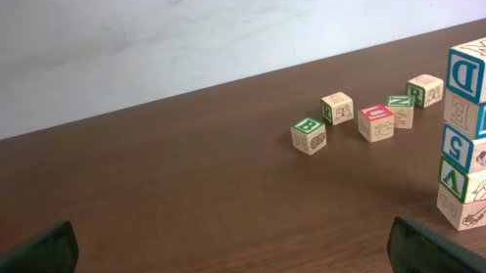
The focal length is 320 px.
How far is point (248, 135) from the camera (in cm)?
45.4
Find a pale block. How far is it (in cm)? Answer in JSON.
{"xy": [470, 215], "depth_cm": 25.0}
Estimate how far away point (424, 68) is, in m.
0.498
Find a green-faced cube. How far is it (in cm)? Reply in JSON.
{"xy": [401, 103], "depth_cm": 37.8}
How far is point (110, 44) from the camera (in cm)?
57.6
